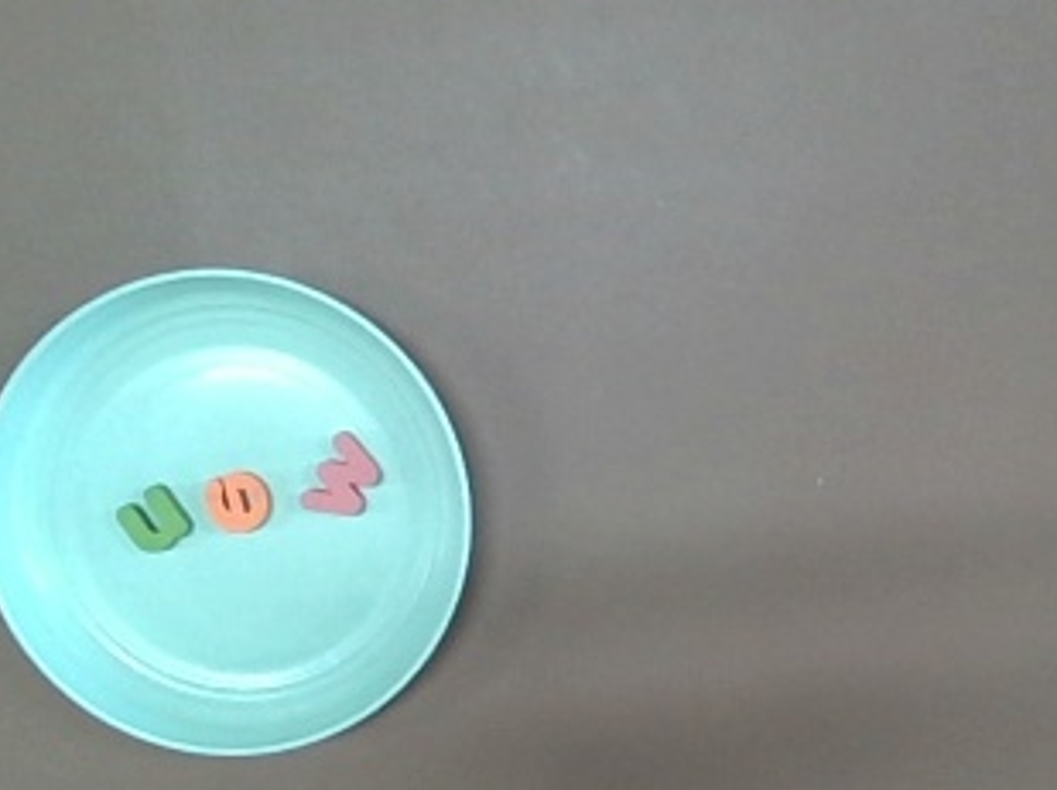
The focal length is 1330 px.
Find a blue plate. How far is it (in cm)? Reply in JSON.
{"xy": [224, 487], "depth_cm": 54.6}
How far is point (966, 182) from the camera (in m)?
0.54
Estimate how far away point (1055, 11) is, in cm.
53.5
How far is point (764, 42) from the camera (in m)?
0.53
